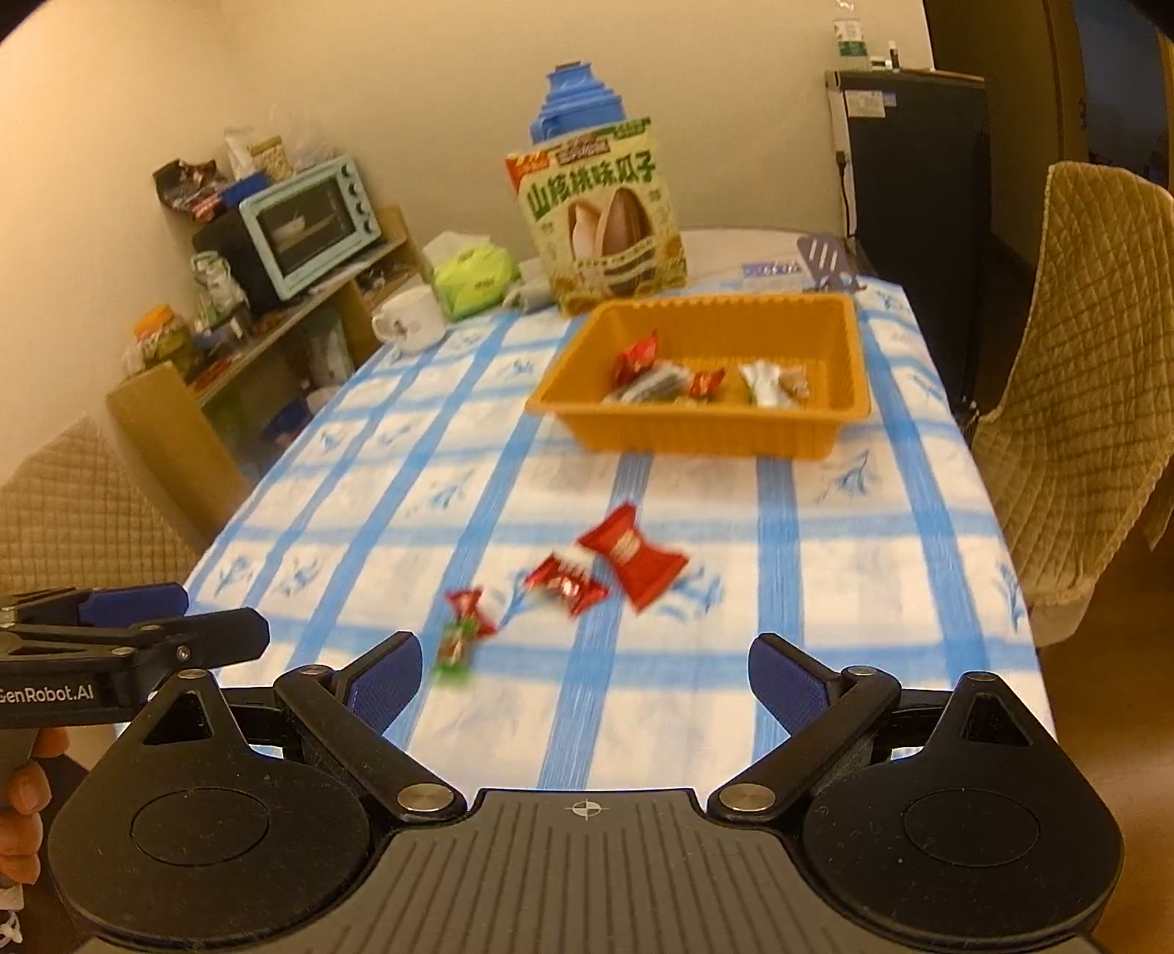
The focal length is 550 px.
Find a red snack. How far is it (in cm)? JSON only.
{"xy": [646, 568], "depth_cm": 35.5}
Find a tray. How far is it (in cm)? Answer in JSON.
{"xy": [703, 332], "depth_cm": 54.6}
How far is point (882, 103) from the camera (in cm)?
67.4
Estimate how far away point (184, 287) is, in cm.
110.4
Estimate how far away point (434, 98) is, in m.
1.128
